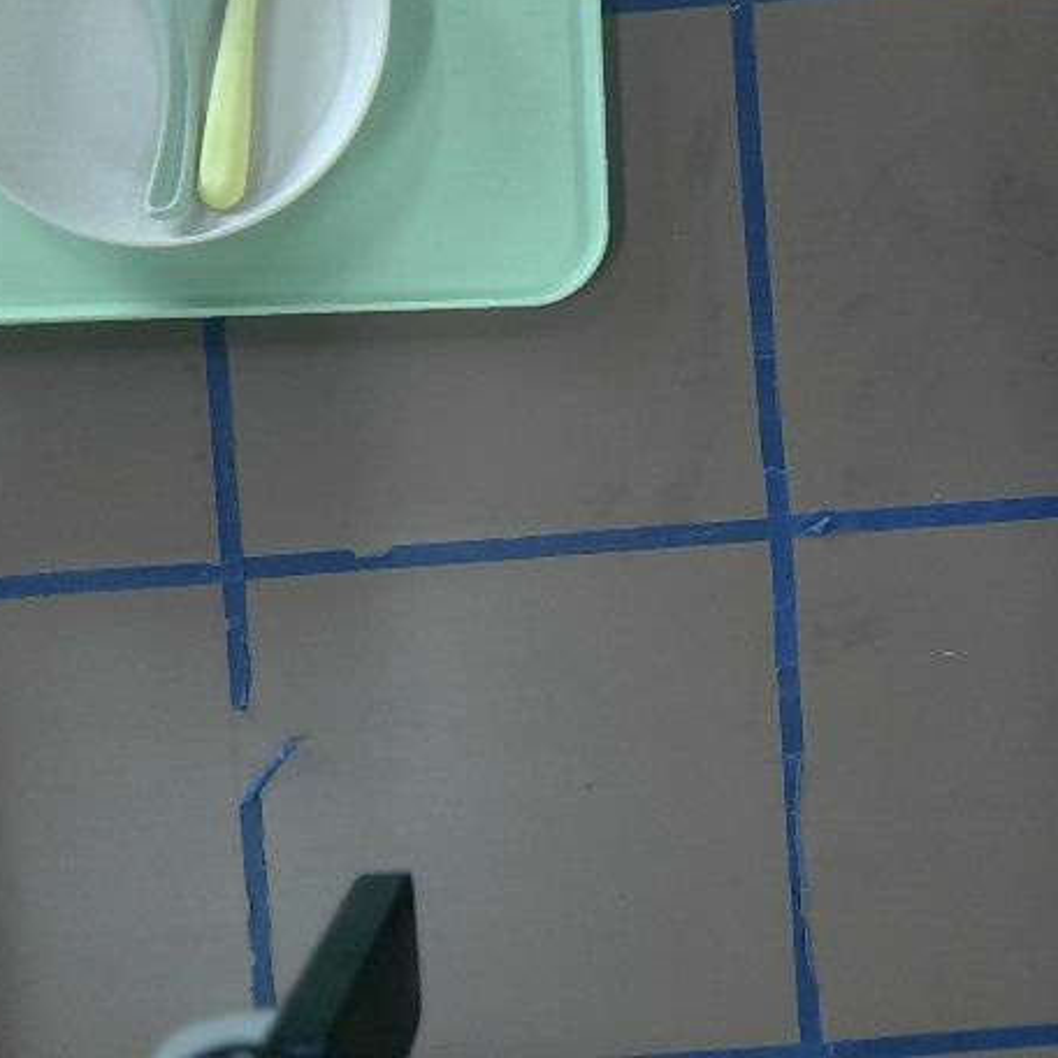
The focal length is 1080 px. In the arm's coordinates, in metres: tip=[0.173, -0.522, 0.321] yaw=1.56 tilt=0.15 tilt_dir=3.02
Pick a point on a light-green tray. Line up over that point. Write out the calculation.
Light-green tray: pixel (462, 200)
Going straight down, the gripper lands at: (680, 666)
Offset right in the image: about -0.091 m
Offset up in the image: about 0.209 m
Image right, in the arm's axes = (cos(yaw), sin(yaw)) = (cos(1.56), sin(1.56)) = (0.011, 1.000)
Image up, in the arm's axes = (-sin(yaw), cos(yaw)) = (-1.000, 0.011)
Move = offset right * image right + offset up * image up = -0.091 * (0.011, 1.000) + 0.209 * (-1.000, 0.011) = (-0.210, -0.089) m
Target = tip + move = (0.173, -0.522) + (-0.210, -0.089) = (-0.037, -0.611) m
Distance to move = sqrt((-0.210)^2 + (-0.089)^2) = 0.228 m
Already lined up (within 0.02 m)? 0.228 >= 0.02, so no
